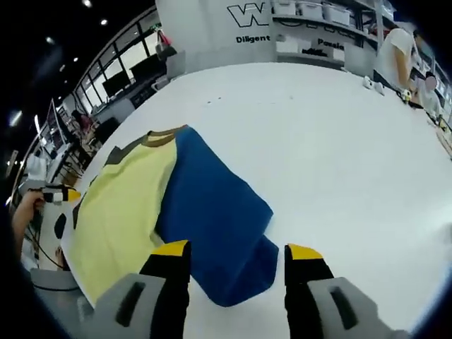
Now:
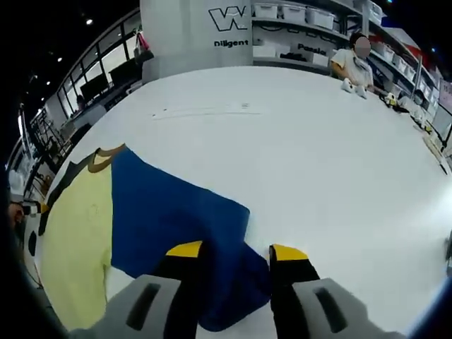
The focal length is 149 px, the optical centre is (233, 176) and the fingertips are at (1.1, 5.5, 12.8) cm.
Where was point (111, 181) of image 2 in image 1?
[175, 153]
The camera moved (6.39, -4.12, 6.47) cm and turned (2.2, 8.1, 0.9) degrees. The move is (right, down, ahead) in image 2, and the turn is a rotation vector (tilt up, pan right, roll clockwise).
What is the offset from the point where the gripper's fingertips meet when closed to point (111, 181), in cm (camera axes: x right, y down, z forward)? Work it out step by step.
In image 1: (175, 153)
Lens distortion: too large to triangulate
Depth ≈ 18.1 cm
Right of the camera ≈ -19.8 cm
Down from the camera ≈ 0.8 cm
From the fingertips = (right, down, depth) - fingertips = (-19.8, 0.8, 18.1) - (1.1, 5.5, 12.8) = (-20.9, -4.7, 5.3) cm
Is that point where the fingertips would close? no
